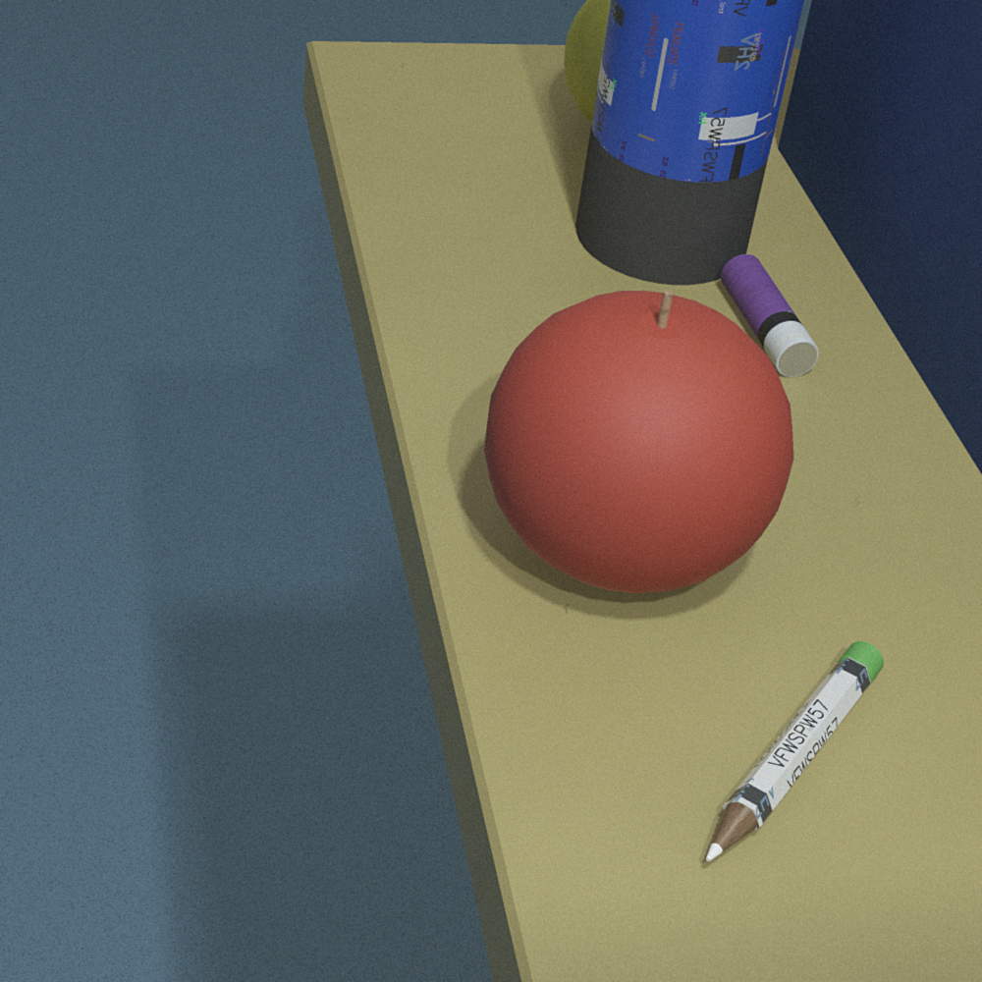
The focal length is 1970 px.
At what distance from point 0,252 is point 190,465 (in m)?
0.42

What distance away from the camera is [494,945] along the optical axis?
1.534ft

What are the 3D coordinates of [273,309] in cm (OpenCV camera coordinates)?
(-23.4, -19.5, 212.8)

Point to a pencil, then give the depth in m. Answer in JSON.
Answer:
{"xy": [796, 745], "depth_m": 0.489}

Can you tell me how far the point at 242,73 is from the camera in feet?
8.28

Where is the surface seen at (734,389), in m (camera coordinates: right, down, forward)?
(0.061, -0.026, 0.498)

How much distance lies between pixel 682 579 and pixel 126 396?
5.031 feet

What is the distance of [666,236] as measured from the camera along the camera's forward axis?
0.65m

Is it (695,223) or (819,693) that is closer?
(819,693)

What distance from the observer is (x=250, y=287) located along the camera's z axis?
7.074 ft

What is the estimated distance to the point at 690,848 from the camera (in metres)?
0.47

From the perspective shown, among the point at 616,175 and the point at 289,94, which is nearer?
the point at 616,175

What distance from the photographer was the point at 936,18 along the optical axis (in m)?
0.61

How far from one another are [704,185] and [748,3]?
0.209 ft

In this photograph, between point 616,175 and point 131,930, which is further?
point 131,930

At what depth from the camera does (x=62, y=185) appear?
2273 millimetres

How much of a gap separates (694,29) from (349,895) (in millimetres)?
1051

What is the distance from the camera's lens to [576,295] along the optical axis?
65.0 centimetres
